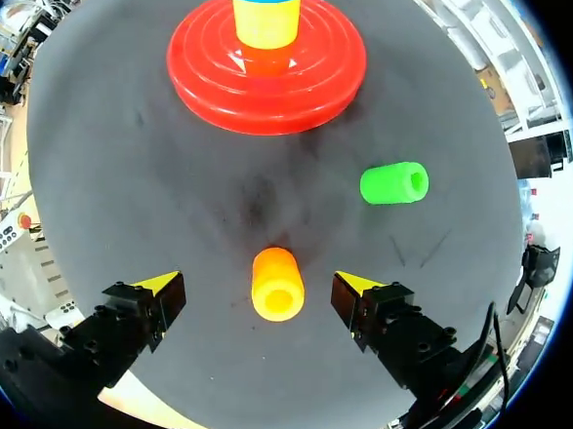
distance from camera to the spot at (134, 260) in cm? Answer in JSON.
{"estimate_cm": 13.9}
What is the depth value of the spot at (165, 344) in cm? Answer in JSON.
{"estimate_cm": 14.7}
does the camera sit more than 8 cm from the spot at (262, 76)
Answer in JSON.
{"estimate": true}
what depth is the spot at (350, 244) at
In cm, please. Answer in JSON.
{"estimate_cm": 15.1}
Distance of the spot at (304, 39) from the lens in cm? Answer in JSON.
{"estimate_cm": 11.4}
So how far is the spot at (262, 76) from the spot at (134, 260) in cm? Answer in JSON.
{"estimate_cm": 17.8}
